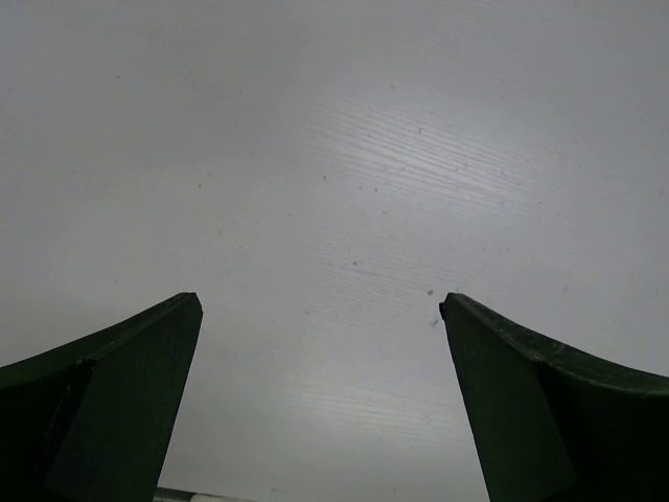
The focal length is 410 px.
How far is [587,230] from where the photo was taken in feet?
1.204

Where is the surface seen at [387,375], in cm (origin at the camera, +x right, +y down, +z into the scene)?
(4.3, 10.1, 34.9)

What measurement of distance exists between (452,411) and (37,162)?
38.8cm

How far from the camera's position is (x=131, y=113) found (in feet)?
1.005

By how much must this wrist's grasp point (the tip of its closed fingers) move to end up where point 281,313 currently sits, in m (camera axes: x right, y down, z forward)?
(-0.039, 0.029, 0.183)

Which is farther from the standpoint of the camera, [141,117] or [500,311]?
[500,311]

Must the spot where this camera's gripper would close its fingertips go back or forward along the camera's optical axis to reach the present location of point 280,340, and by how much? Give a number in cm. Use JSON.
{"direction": "forward", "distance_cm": 18.4}

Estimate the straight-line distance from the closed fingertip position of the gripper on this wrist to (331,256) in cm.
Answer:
18.7

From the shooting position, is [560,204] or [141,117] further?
[560,204]

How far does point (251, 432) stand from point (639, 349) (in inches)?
14.33

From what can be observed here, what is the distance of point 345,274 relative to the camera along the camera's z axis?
33.8 cm

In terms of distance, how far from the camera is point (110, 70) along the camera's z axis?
11.92 inches

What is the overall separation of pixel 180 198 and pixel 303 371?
0.558 ft

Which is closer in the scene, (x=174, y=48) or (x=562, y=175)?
(x=174, y=48)

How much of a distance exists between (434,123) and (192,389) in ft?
0.961

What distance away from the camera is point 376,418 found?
0.350m

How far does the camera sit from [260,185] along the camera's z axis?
12.74 inches

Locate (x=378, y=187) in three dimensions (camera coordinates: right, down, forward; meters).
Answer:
(0.034, -0.057, 0.337)

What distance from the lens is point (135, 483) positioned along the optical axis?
4.03 inches

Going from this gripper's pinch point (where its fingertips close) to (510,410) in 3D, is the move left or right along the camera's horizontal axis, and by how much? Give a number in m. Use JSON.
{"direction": "right", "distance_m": 0.047}

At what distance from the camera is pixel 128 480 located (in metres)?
0.099

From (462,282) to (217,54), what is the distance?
0.889 feet

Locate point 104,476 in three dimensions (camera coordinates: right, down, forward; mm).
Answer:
(-51, 48, 89)

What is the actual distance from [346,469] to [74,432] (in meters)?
0.314

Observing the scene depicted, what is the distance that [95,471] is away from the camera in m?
0.086
